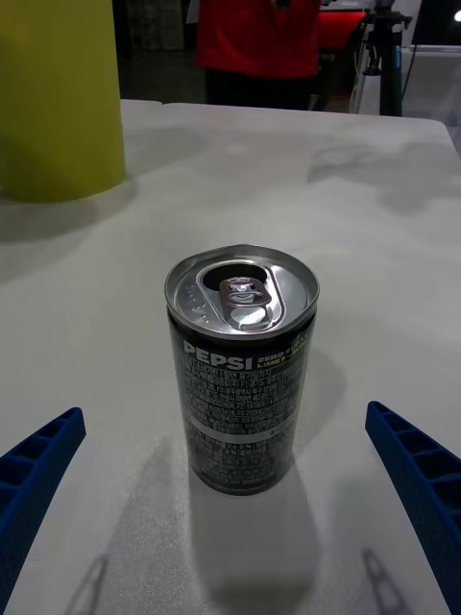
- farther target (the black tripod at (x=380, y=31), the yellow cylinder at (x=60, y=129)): The black tripod.
